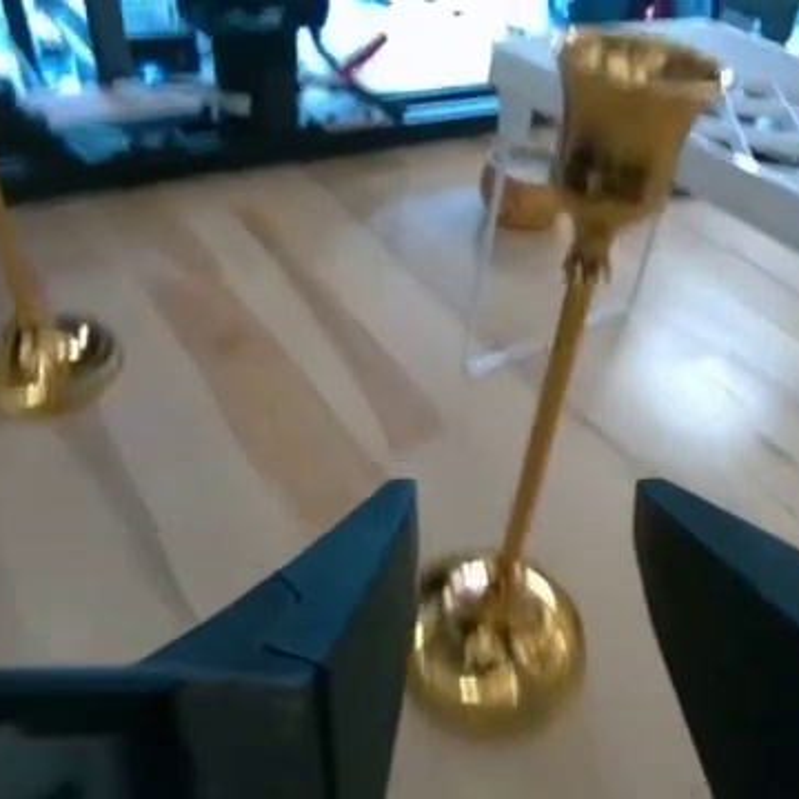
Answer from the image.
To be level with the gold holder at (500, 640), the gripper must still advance 3.9 inches.
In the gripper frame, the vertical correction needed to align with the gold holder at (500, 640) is 4.1 inches down.
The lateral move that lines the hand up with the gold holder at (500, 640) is 0.1 inches to the left.
